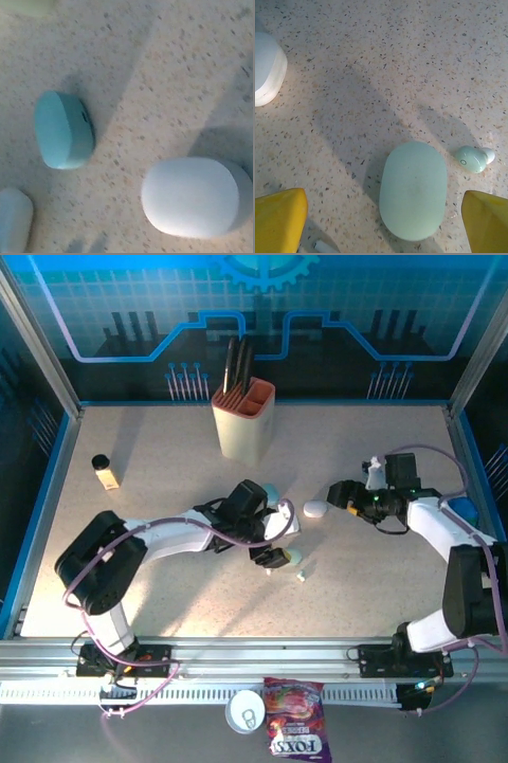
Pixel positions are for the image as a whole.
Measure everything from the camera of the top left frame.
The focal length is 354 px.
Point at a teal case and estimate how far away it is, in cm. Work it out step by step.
Location: (64, 129)
Edge pixels: (64, 93), (64, 169)
Span in pixels = 169 - 93 = 76 px
Actual span ≈ 5.5 cm
Depth = focal length * actual span / span in pixels = 354 * 5.5 / 76 = 25.6 cm
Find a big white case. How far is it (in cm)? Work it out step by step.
Location: (197, 195)
Edge pixels: (198, 157), (198, 238)
Span in pixels = 238 - 157 = 81 px
Actual span ≈ 4.0 cm
Depth = focal length * actual span / span in pixels = 354 * 4.0 / 81 = 17.5 cm
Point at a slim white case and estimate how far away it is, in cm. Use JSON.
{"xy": [12, 220], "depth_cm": 30.2}
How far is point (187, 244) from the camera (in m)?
0.205
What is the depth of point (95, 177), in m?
0.260
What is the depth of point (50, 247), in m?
0.297
